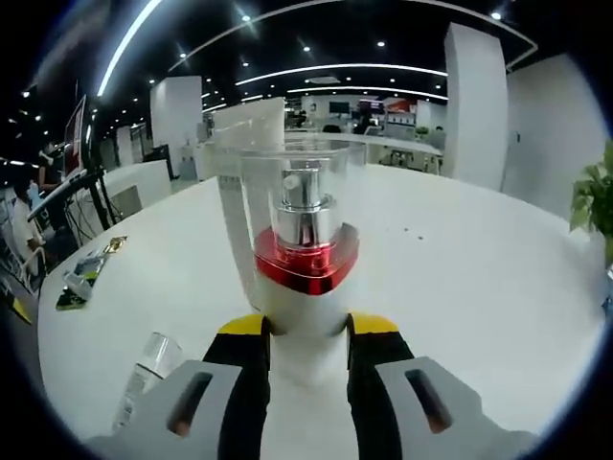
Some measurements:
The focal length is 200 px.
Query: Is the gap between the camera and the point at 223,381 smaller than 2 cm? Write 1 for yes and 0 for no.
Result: 0
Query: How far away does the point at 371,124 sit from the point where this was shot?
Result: 301 cm
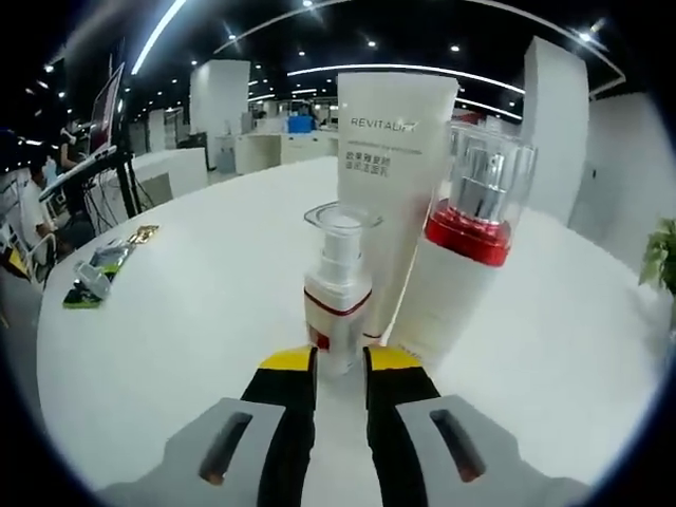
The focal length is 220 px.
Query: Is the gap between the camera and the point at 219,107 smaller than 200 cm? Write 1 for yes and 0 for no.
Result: 0
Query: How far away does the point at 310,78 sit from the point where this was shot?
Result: 417 cm
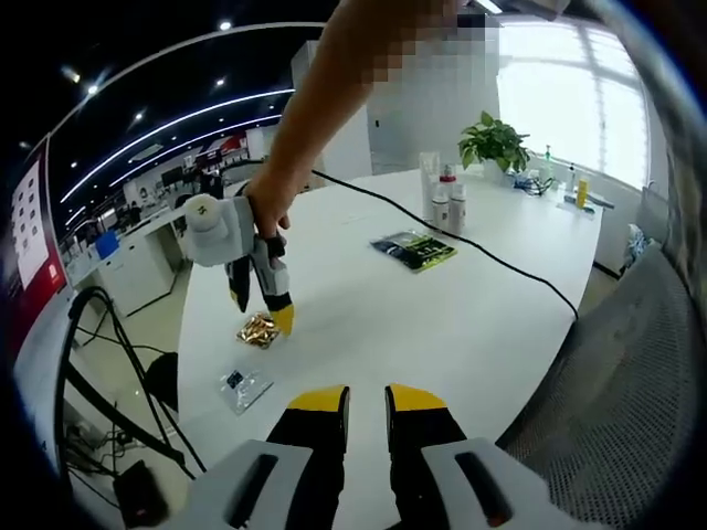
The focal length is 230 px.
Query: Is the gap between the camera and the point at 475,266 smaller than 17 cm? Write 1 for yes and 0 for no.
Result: 0
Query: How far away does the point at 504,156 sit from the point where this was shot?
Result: 82 cm
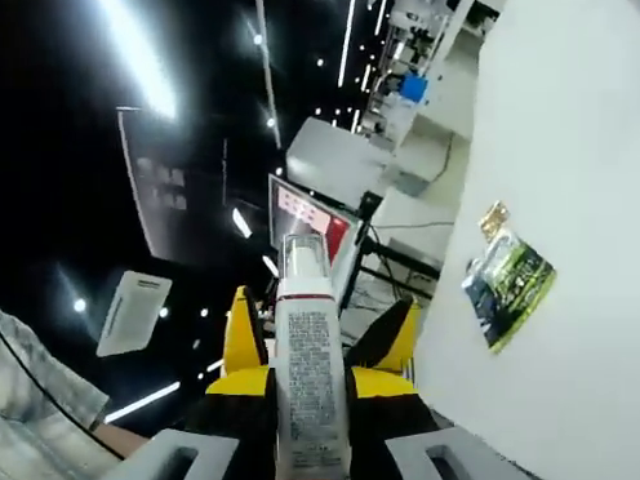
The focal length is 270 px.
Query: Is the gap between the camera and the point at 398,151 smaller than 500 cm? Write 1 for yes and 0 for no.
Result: 1
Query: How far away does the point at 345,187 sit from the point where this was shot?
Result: 495 cm
